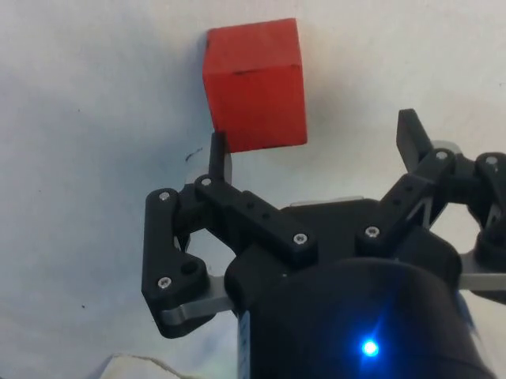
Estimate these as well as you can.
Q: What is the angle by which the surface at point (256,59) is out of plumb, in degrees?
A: 2
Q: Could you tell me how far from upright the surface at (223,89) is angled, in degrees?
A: 86
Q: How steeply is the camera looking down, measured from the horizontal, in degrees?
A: 48
